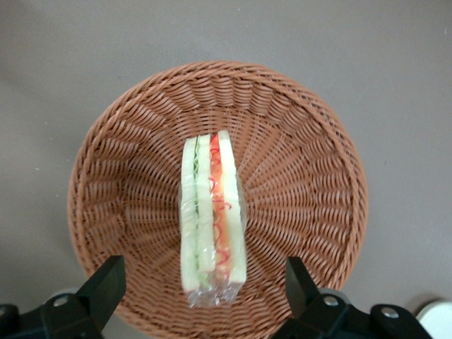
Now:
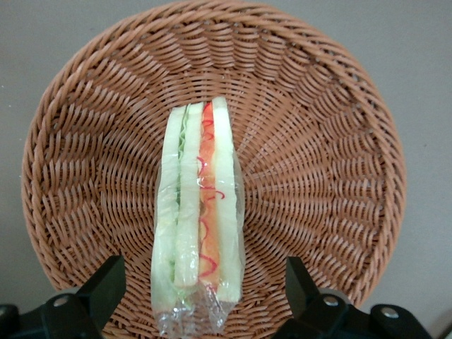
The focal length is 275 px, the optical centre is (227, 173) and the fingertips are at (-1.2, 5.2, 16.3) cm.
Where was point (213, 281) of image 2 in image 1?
[227, 267]
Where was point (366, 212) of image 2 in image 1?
[339, 217]
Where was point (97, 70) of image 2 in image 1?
[130, 113]
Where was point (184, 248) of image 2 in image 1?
[205, 244]
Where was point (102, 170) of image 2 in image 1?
[127, 189]
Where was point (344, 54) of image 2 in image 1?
[316, 99]
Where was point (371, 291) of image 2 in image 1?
[346, 279]
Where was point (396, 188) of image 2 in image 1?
[360, 197]
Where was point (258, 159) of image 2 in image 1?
[253, 178]
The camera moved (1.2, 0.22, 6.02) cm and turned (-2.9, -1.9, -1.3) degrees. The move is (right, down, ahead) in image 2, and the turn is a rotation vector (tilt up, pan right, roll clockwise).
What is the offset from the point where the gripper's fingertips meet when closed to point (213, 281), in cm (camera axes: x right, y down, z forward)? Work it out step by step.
Same point in image 1: (227, 267)
Lens distortion: small
With the camera's turn undone = (227, 267) rotated by (2.9, 1.9, 1.3) degrees = (234, 252)
Shift in y = 252 - 281 = -29 px
Pixels from centre = 252 - 173 = 79 px
Depth = (focal length * move down - pixels from centre * move ahead) / shift = (275 * 0.22 - 79 * 6.02) / (-29) = (60.5 - 475.58) / (-29) = -415.08 / (-29) = 14.3 cm
Right of the camera = (x - centre x) * depth / focal length = (213 - 227) * 14.3 / 275 = -0.7 cm
Down from the camera = (y - centre y) * depth / focal length = (281 - 173) * 14.3 / 275 = 5.6 cm
From the fingertips = (right, down, depth) - fingertips = (-0.7, 5.6, 14.3) - (-1.2, 5.2, 16.3) = (0.5, 0.4, -2.0) cm
Between the fingers? yes
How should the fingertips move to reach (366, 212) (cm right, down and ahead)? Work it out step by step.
Same point in image 1: (339, 217)
Lens distortion: small
With the camera's turn undone = (339, 217) rotated by (2.9, 1.9, 1.3) degrees = (348, 206)
Shift in x = 348 - 366 = -18 px
Pixels from centre = 348 - 227 = 121 px
Depth = (focal length * move right - pixels from centre * move ahead) / shift = (275 * 1.2 - 121 * 6.02) / (-18) = (330 - 728.42) / (-18) = -398.42 / (-18) = 22.1 cm
Right of the camera = (x - centre x) * depth / focal length = (366 - 227) * 22.1 / 275 = 11.2 cm
Down from the camera = (y - centre y) * depth / focal length = (212 - 173) * 22.1 / 275 = 3.1 cm
From the fingertips = (right, down, depth) - fingertips = (11.2, 3.1, 22.1) - (-1.2, 5.2, 16.3) = (12.4, -2.1, 5.8) cm
Between the fingers? no
